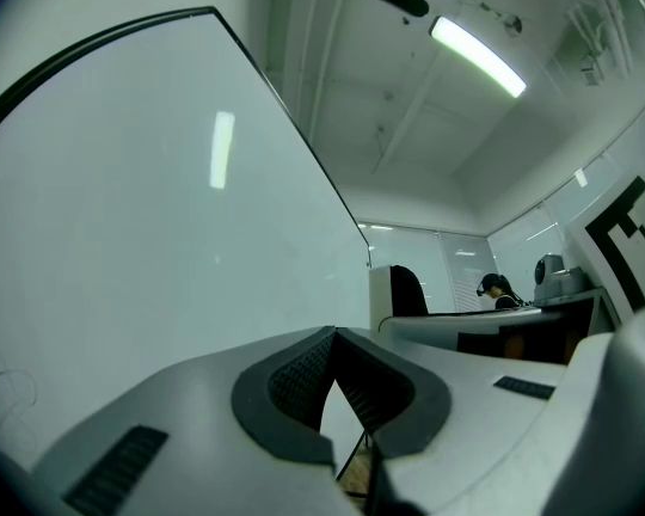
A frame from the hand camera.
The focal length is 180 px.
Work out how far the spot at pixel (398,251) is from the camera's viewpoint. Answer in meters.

It's 2.187 m away.

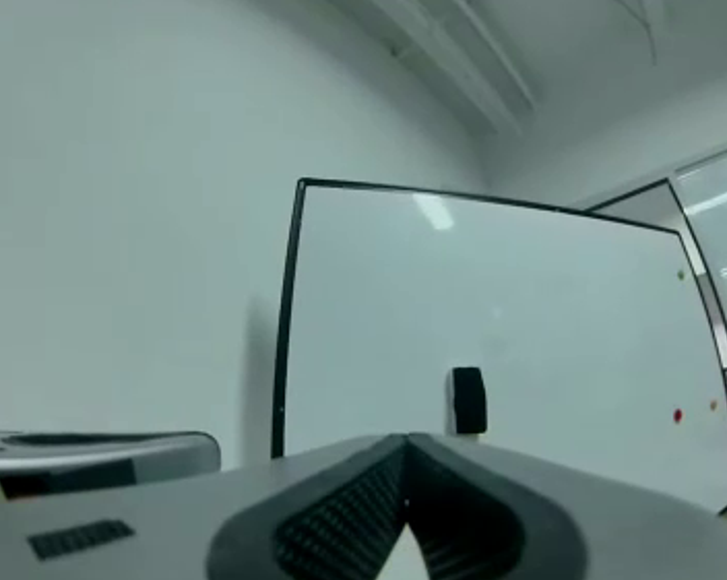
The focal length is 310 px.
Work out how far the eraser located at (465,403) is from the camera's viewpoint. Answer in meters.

It's 0.474 m away.

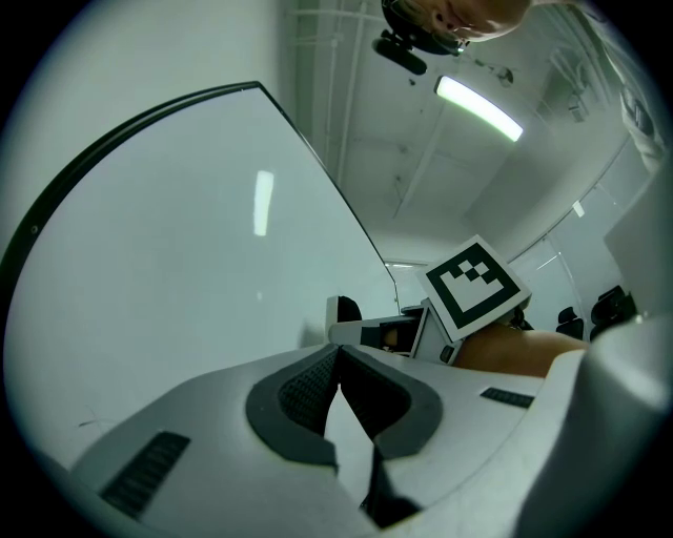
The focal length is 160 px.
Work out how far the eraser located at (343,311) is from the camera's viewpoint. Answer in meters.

It's 0.201 m away.

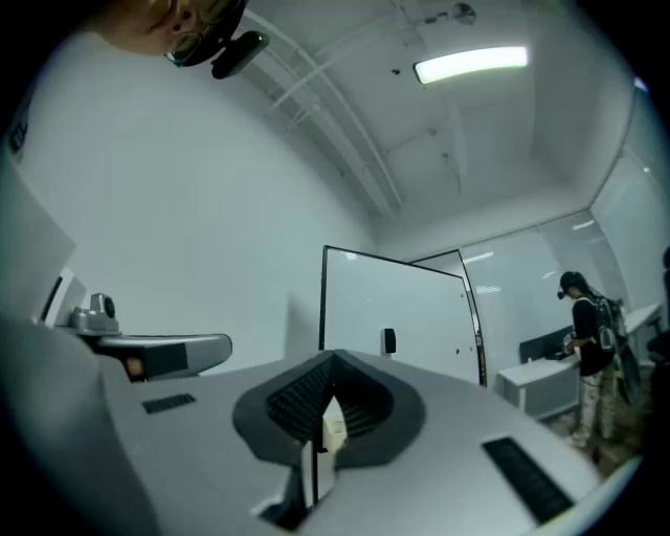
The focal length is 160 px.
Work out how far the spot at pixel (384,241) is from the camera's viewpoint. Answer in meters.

It's 2.739 m away.

